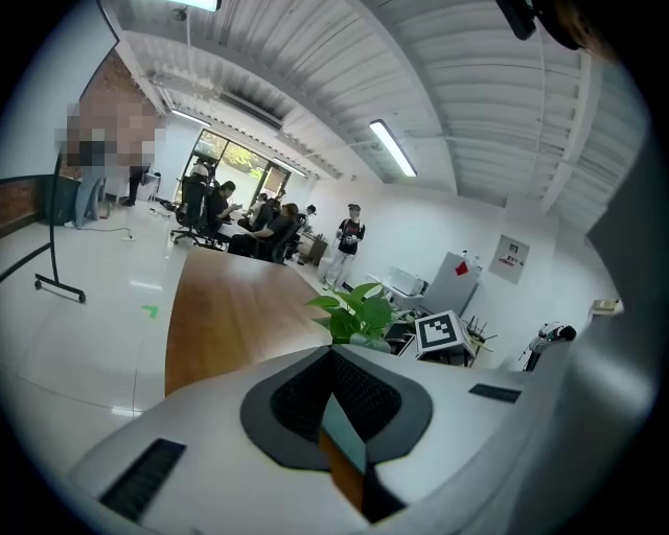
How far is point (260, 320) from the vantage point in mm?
428

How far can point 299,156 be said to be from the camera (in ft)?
13.432

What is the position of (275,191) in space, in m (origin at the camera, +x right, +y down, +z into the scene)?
(-1.963, -2.577, 5.008)

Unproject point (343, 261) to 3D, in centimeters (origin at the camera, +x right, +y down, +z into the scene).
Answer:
(24.5, -9.1, 343.5)

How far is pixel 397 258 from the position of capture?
3229 millimetres

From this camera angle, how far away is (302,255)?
4.611 meters

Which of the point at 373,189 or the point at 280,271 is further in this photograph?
the point at 373,189

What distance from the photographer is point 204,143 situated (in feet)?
10.751

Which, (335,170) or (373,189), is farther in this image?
(335,170)

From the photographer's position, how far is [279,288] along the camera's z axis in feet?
2.206

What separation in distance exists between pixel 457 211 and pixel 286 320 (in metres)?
3.505

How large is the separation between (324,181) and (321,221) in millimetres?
1735

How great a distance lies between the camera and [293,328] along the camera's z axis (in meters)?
0.463

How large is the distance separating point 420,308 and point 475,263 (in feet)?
3.234

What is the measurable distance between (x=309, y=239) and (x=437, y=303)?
147.82 inches

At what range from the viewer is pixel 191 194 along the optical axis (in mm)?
1784

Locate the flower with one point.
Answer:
[355,310]

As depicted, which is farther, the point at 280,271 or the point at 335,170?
the point at 335,170
